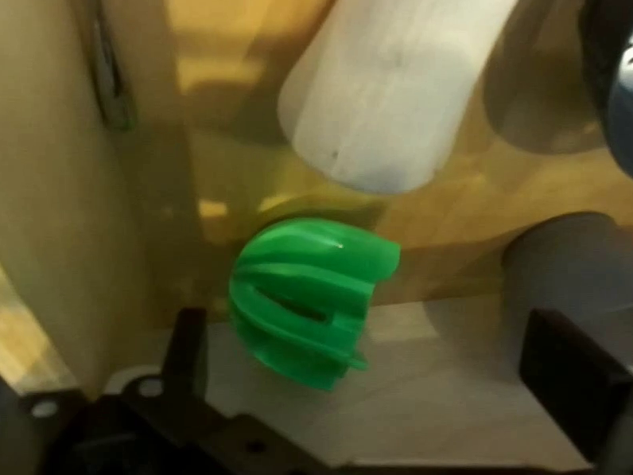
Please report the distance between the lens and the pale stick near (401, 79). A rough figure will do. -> 12 cm
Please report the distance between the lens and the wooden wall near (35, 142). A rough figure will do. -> 10 cm
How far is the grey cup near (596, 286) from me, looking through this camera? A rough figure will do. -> 21 cm
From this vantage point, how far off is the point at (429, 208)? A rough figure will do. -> 23 cm
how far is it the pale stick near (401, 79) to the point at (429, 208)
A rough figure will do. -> 11 cm
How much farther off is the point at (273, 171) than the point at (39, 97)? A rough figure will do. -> 9 cm
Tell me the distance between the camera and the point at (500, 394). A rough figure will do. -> 26 cm
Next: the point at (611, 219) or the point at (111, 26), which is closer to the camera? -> the point at (111, 26)
